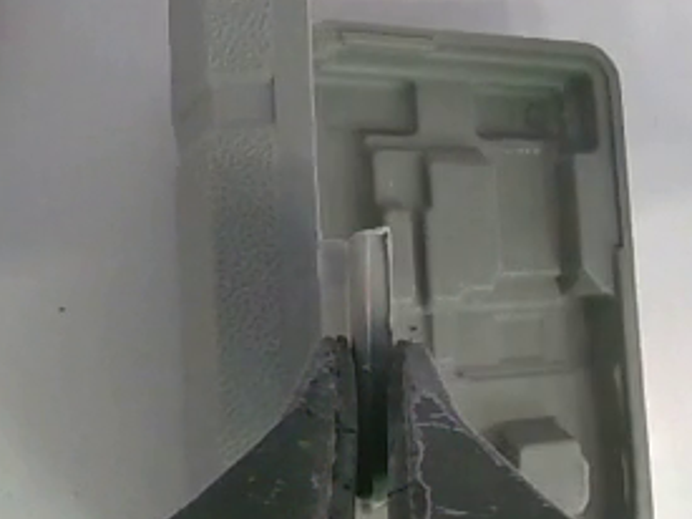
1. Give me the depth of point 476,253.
~0.332 meters.
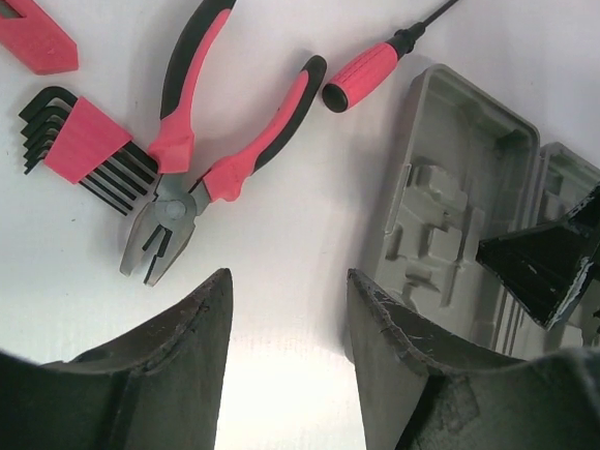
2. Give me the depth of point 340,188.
~0.254 meters.
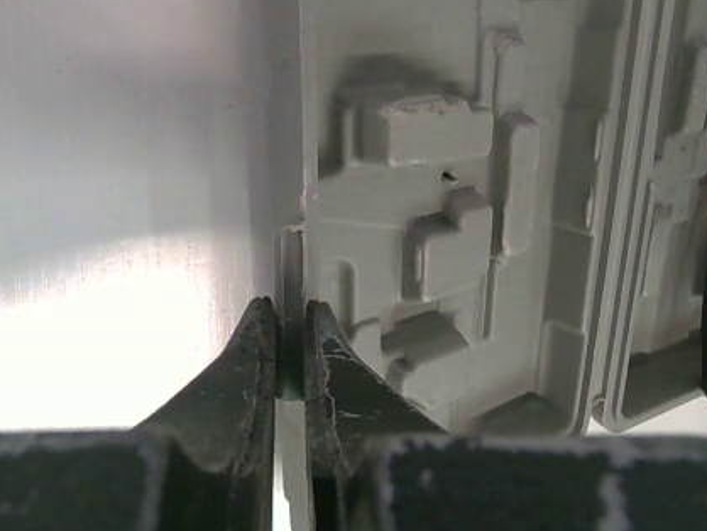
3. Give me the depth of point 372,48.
~0.167 meters.
